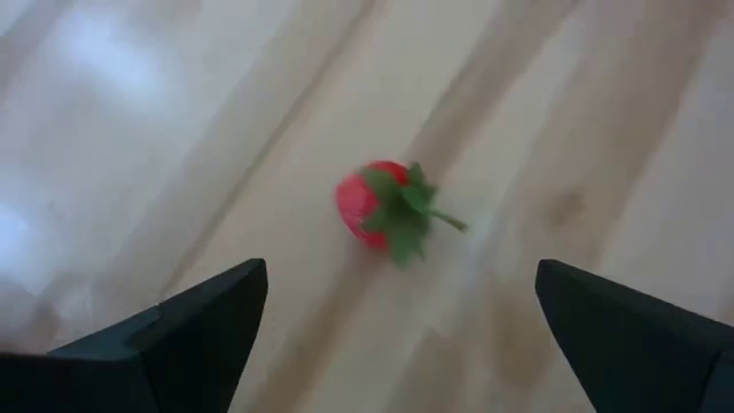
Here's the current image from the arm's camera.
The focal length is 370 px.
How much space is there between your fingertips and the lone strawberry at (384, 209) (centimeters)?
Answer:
3.3 centimeters
